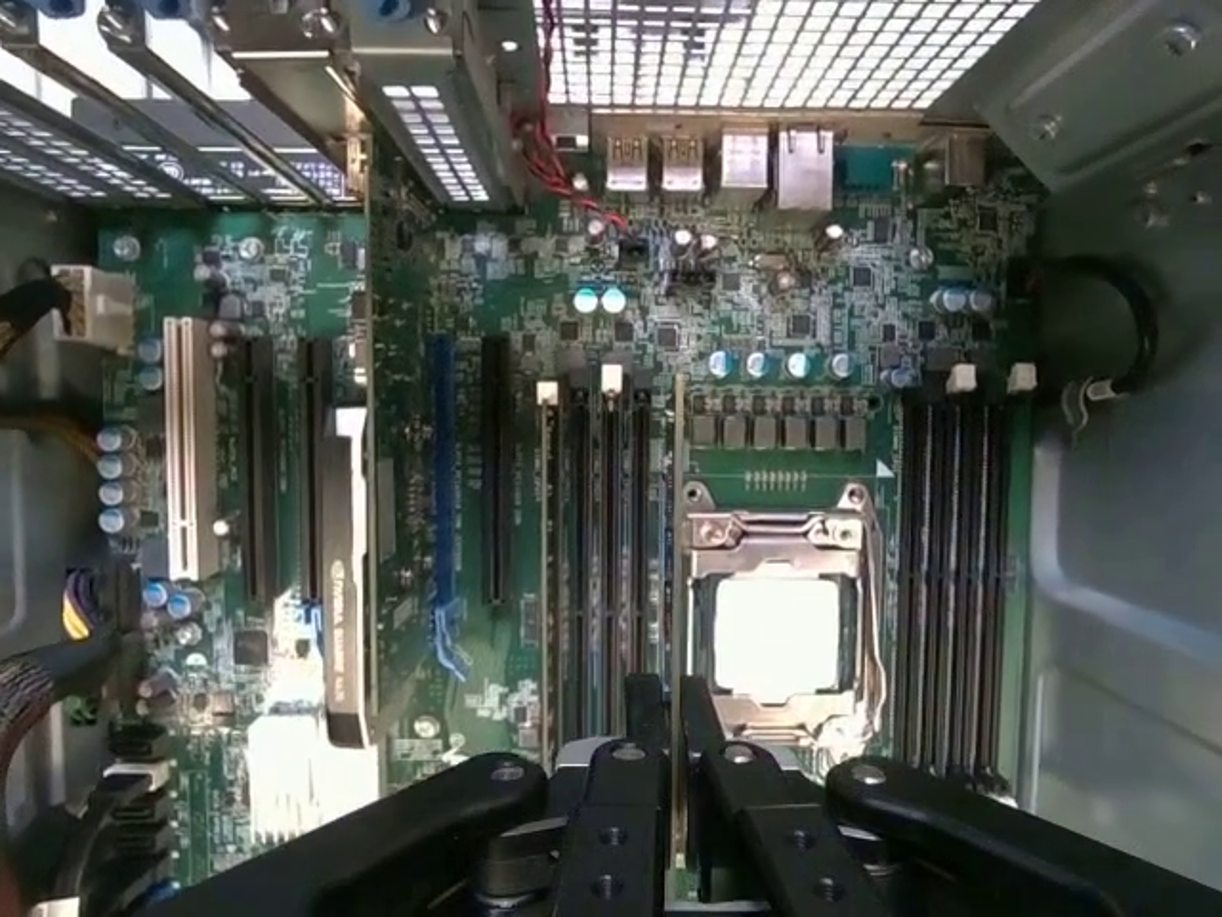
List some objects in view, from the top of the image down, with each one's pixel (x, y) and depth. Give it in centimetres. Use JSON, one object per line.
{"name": "white metal heatsink", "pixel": [608, 54], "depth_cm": 18.3}
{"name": "red wire", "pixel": [539, 151], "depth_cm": 23.4}
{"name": "black cable", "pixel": [1137, 298], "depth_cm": 20.7}
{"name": "green motherboard", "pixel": [461, 455], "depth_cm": 25.9}
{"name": "black cable", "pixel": [113, 791], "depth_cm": 24.7}

